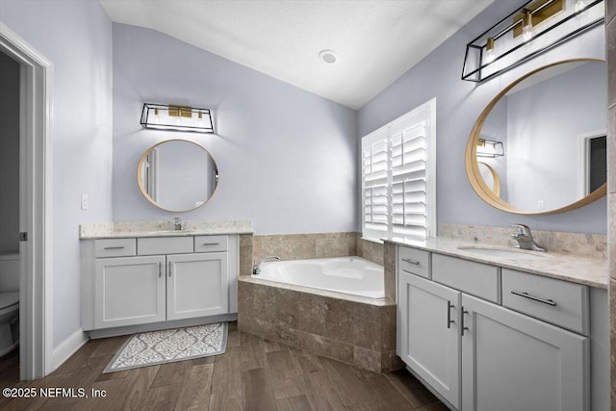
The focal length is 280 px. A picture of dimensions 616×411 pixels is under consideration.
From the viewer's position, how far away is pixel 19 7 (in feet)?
4.98

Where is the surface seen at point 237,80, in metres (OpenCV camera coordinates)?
(-0.76, -1.35, 3.02)

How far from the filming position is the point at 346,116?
3393 mm

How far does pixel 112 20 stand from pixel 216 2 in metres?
1.26

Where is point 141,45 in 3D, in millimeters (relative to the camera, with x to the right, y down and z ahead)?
(-1644, -1573, 2766)

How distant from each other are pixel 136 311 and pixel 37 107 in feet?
5.20

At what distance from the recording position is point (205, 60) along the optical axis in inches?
116

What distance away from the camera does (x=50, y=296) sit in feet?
5.82

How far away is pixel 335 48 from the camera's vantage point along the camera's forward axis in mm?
2393

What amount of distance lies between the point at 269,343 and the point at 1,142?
282cm

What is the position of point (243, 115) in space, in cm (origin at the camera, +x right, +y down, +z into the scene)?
(-70, -96, 302)

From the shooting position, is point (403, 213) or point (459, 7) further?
point (403, 213)

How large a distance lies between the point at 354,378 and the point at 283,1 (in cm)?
257

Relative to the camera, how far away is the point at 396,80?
266 centimetres

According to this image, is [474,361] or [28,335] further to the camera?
[28,335]

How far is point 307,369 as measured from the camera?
1.82m

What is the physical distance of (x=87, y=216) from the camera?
225cm

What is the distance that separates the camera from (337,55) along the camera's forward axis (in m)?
2.47

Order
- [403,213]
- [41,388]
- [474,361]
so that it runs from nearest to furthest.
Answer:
[474,361], [41,388], [403,213]

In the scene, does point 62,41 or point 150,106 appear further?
point 150,106

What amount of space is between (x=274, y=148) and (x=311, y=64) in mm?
922

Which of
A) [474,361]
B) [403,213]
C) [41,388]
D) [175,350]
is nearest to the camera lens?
[474,361]

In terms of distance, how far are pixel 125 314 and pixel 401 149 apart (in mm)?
2707
